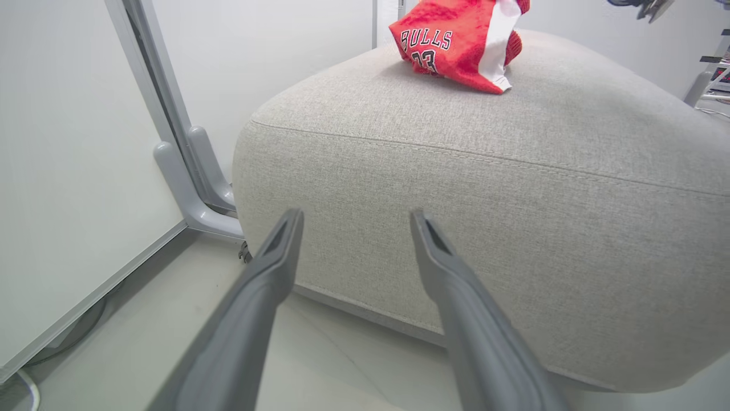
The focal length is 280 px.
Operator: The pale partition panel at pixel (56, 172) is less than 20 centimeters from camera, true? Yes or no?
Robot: No
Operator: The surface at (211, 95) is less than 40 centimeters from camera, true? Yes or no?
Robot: No
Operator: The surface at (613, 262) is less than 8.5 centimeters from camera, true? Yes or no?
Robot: No
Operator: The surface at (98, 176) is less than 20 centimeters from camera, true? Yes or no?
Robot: No
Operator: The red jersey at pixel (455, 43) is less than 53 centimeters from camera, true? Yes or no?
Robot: Yes
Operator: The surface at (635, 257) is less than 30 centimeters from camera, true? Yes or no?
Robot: Yes
